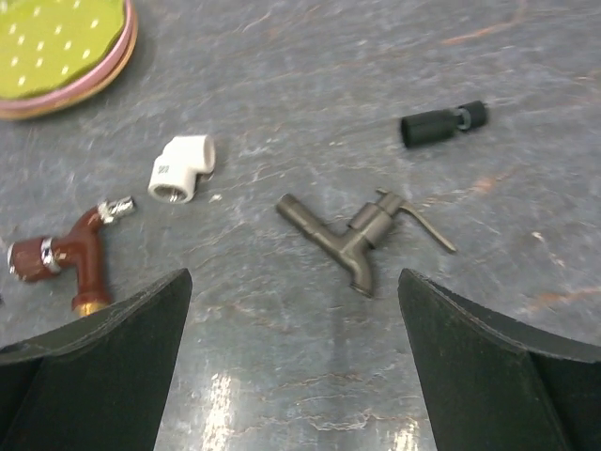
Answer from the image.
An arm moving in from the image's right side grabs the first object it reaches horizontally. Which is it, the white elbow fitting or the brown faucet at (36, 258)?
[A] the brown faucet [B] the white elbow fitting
B

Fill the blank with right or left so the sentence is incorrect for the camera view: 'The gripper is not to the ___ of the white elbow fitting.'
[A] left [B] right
B

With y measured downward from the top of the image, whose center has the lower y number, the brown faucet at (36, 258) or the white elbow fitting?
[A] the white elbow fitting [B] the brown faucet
A

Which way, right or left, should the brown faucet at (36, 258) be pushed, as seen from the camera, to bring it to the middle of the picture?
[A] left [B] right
B

